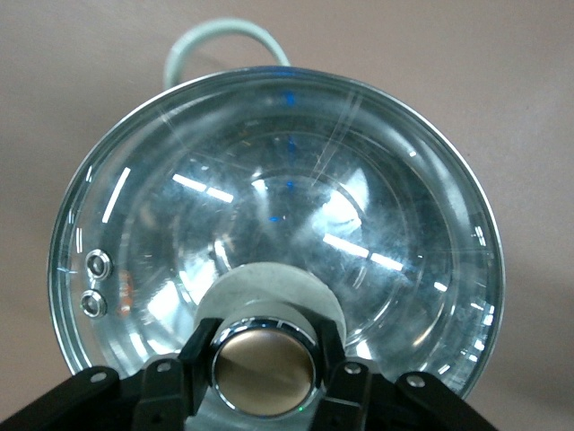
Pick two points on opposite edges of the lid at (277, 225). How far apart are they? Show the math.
True size: about 23.4 cm
Opposite edges: (59, 214), (497, 238)
Size in pixels = sqrt((497 - 59)^2 + (238 - 214)^2) = 439 px
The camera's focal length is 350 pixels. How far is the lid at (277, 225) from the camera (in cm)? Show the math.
Depth = focal length * true size / size in pixels = 350 * 23.4 / 439 = 18.7 cm
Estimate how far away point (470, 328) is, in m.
0.200
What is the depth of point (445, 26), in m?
0.290
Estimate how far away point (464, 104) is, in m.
0.303
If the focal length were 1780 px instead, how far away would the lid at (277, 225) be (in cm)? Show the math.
Depth = focal length * true size / size in pixels = 1780 * 23.4 / 439 = 94.9 cm
